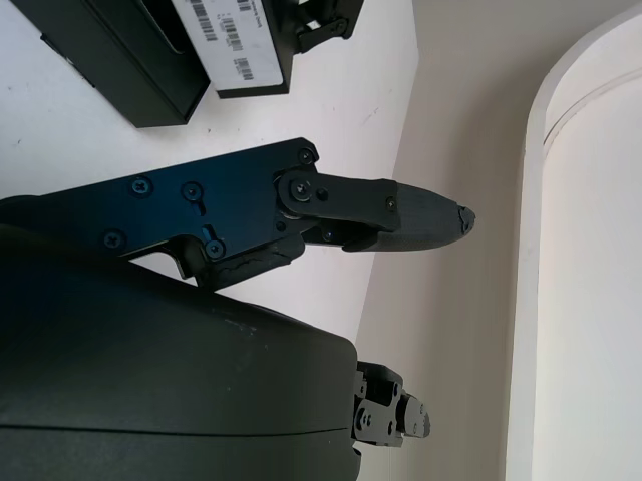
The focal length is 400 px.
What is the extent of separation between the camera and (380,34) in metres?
0.614

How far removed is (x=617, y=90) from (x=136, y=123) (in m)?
0.867

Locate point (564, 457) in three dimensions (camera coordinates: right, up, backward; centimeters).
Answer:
(31.0, -28.5, -51.6)

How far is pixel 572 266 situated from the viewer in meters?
0.630

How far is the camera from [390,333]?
62.8 cm

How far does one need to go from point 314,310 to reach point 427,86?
618 mm

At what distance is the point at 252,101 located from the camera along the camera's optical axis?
314 millimetres

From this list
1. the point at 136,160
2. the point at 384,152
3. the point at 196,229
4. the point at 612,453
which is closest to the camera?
the point at 196,229

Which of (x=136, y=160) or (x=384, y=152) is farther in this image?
(x=384, y=152)

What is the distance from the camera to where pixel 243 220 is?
83mm

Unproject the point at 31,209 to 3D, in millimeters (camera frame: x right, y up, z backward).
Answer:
(-49, 5, -64)

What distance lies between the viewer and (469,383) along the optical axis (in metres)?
0.575

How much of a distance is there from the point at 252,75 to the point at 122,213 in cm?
16.0

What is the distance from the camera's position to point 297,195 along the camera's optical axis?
8.8 cm

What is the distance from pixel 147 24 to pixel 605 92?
85.5 centimetres

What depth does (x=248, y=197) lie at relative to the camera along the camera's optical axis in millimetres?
84

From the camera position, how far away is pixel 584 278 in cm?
61.7

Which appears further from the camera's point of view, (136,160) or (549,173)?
(549,173)

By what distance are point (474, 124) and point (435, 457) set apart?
1.987 ft

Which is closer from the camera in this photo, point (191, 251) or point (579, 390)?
point (191, 251)

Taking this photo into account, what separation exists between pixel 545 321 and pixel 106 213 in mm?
657

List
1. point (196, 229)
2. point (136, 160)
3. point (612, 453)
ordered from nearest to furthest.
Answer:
point (196, 229)
point (136, 160)
point (612, 453)

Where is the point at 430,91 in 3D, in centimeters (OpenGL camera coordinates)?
(22.0, 32.6, -85.2)
